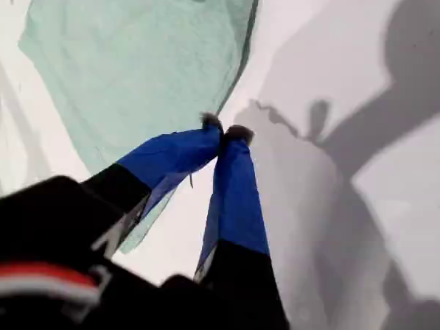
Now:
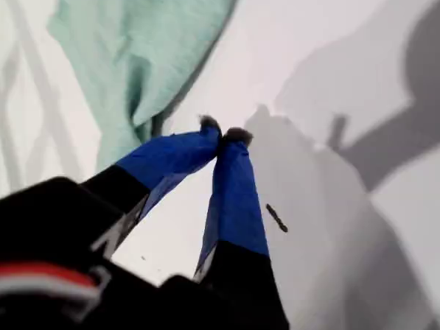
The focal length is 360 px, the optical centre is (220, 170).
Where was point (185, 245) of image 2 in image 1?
[170, 255]
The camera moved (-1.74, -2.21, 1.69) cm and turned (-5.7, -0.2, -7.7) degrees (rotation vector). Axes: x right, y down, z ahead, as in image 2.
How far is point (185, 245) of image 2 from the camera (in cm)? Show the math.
Same point in image 1: (170, 255)
Lens distortion: small
Without the rotation = (170, 255) rotated by (5.7, 0.2, 7.7) degrees = (164, 211)
Parallax in y = 211 - 245 = -34 px
Pixels from centre = 211 - 170 = 41 px
Depth = (focal length * move down - pixels from centre * move ahead) / parallax = (360 * (-2.21) - 41 * 1.69) / (-34) = (-795.6 - 69.29) / (-34) = -864.89 / (-34) = 25.4 cm
